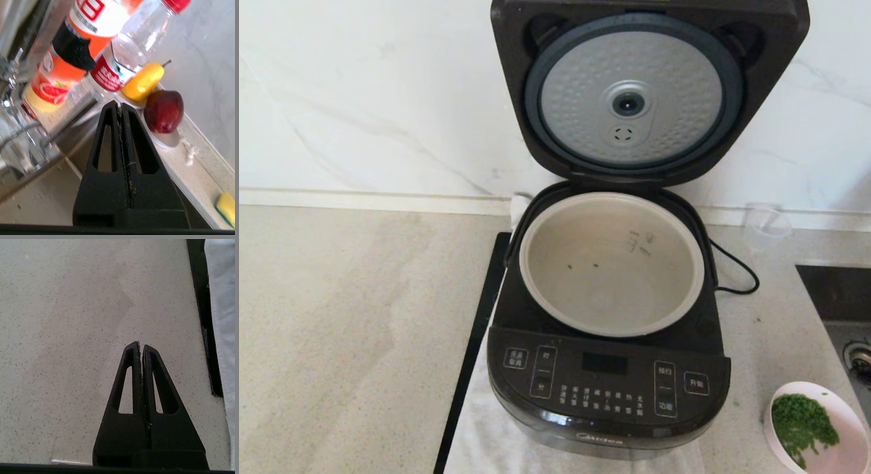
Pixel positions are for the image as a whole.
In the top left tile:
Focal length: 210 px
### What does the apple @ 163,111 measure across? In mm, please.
The apple @ 163,111: about 74mm.

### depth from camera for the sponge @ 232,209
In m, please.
The depth is 0.399m.

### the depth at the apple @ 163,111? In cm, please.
It's roughly 39.0cm from the lens.

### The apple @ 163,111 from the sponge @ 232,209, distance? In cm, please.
It comes to 23.2cm.

